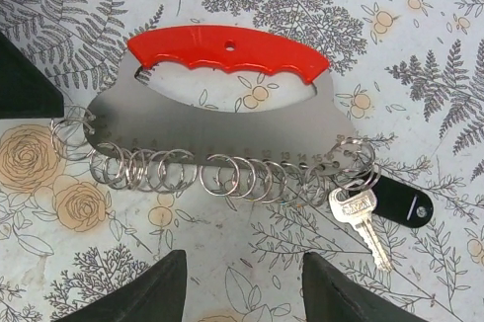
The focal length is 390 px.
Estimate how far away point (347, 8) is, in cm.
23.9
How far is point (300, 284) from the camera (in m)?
0.204
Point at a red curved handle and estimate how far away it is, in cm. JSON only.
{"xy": [227, 48], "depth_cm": 23.0}
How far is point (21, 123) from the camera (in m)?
0.212
